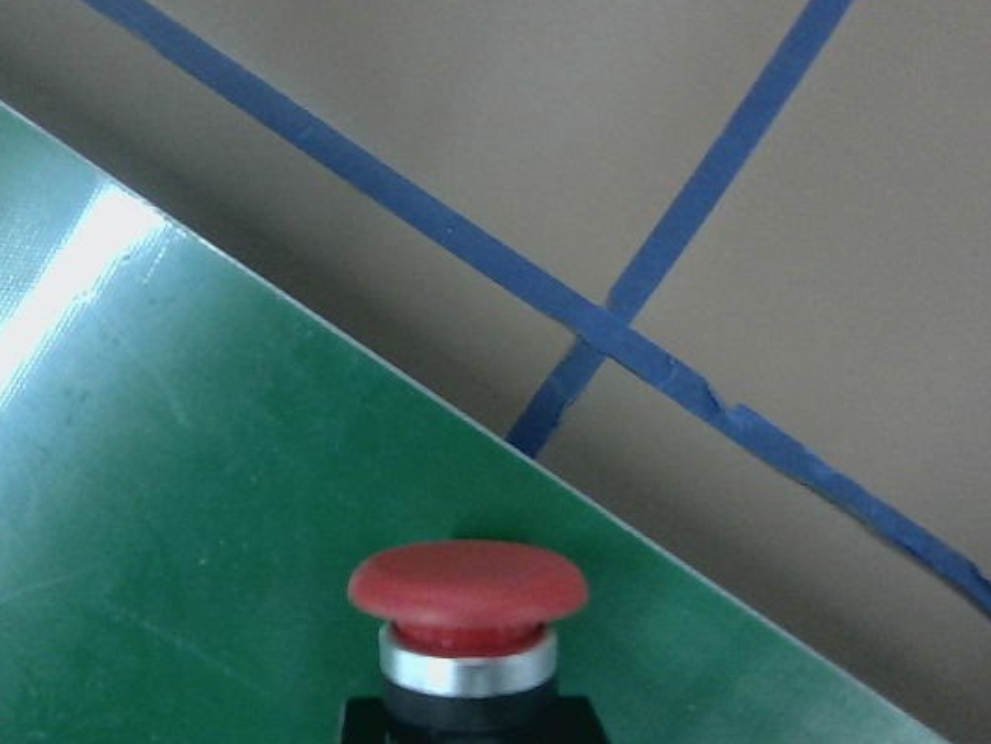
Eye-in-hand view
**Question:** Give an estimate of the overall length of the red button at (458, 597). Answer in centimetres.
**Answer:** Judging from the image, the red button at (458, 597) is about 4.3 cm long.

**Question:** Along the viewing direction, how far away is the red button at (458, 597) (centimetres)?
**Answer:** From the viewpoint of this photo, the red button at (458, 597) is 14.8 cm away.

